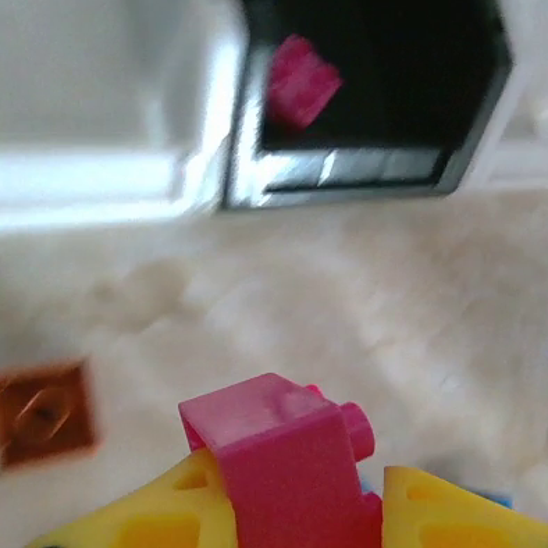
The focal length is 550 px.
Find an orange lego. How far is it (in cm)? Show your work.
Position in the image: (41, 415)
Endpoints: (32, 369), (49, 456)
Size in the image = √((49 − 32)² + (456 − 369)²) = 89 px
Actual size ≈ 2.9 cm
Distance = focal length × actual size ÷ size in the image = 550 × 2.9 ÷ 89 = 17.9 cm
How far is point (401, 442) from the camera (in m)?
0.264
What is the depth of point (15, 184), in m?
0.169
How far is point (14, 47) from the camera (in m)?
0.210
